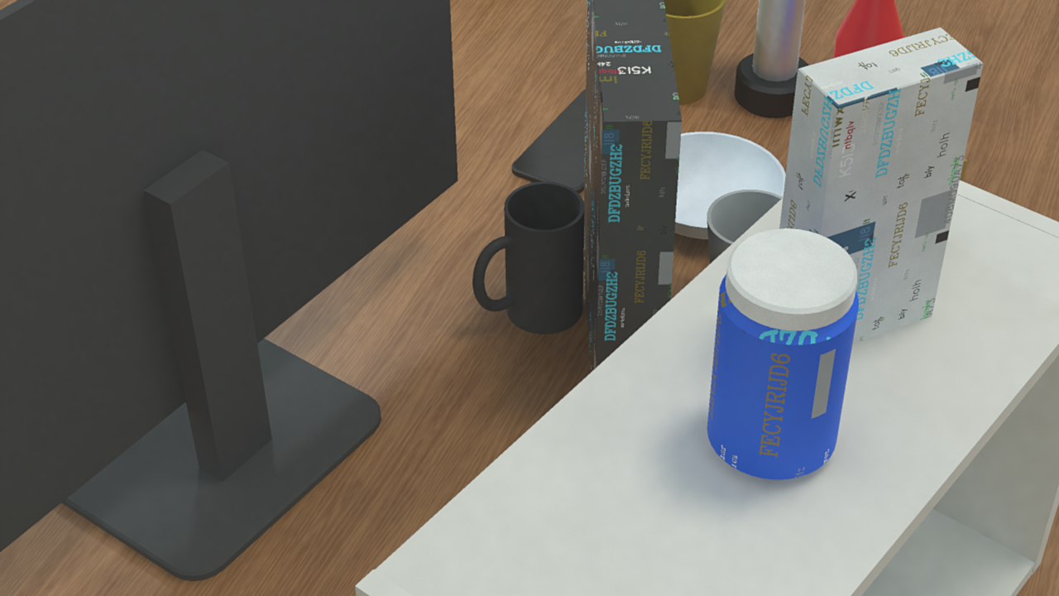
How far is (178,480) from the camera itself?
4.269ft

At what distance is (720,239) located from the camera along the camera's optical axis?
137.0cm

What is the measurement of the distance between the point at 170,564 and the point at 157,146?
1.031 feet

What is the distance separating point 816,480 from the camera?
3.000 ft

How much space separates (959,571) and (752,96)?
0.582m

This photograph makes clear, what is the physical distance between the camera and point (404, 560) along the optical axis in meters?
0.876

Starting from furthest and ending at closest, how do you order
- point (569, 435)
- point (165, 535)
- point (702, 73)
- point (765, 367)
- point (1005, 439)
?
point (702, 73) → point (165, 535) → point (1005, 439) → point (569, 435) → point (765, 367)

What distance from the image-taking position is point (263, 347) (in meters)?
1.410

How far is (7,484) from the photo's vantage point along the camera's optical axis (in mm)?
1139

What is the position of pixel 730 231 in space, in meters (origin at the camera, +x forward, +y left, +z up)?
(1.432, -0.168, 0.056)

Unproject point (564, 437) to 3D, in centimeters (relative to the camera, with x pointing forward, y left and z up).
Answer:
(93.9, -1.9, -7.6)

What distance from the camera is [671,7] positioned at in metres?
1.675

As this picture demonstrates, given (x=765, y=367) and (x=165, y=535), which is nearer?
(x=765, y=367)

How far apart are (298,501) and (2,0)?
2.660 feet

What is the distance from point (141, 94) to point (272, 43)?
122 millimetres

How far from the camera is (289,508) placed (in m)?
1.289
